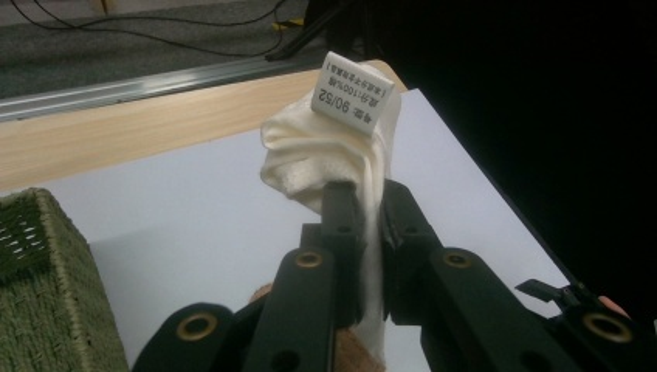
Q: How far back from the lens is the point at (191, 143)?
a) 85.6cm
b) 44.6cm
c) 164.3cm
d) 315.1cm
A: b
Q: How far back from the lens is the point at (234, 228)?
a) 155.0cm
b) 309.3cm
c) 38.9cm
d) 77.6cm
A: c
Q: How far back from the lens is the point at (417, 248)?
a) 11.9cm
b) 7.7cm
A: b
Q: How far back from the lens is the point at (346, 27)?
a) 151.4cm
b) 83.5cm
A: a
